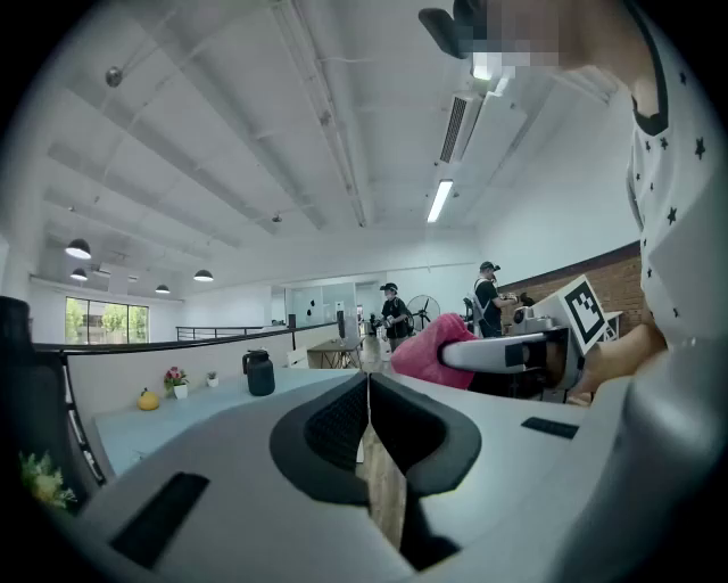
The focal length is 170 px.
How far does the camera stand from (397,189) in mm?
3144

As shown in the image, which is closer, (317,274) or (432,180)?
(432,180)

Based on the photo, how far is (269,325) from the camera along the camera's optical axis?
4702 millimetres

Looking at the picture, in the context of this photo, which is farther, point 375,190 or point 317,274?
point 317,274

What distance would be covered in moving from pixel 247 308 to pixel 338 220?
3748 mm

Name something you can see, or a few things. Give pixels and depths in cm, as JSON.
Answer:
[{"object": "hard black kettle", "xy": [259, 371], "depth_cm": 69.9}]

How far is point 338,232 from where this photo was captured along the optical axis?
4531mm

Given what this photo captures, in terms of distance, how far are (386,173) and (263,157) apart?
2.070m

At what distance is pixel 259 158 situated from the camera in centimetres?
202.3

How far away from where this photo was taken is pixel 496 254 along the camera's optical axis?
10.703ft

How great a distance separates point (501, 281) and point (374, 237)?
318.4 cm

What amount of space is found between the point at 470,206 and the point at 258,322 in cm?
635.8

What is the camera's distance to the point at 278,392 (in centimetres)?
74.1

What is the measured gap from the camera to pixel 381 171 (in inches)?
105.48

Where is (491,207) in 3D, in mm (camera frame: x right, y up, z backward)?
(2851, 1809, -3144)

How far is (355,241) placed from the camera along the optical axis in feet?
14.484

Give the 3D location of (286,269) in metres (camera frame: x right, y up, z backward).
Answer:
(-2.251, 0.544, -4.659)

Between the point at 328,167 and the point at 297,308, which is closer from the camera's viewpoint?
the point at 328,167
